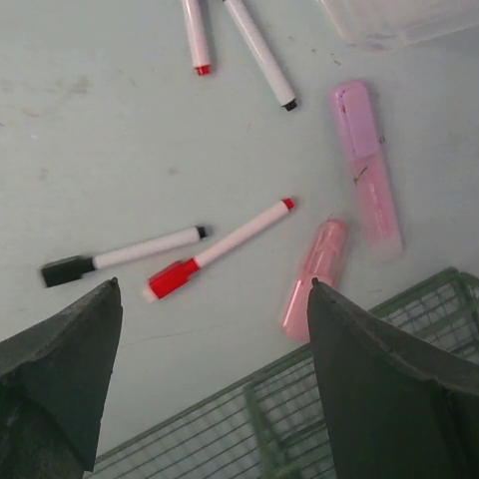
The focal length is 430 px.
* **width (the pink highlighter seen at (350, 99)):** 21mm.
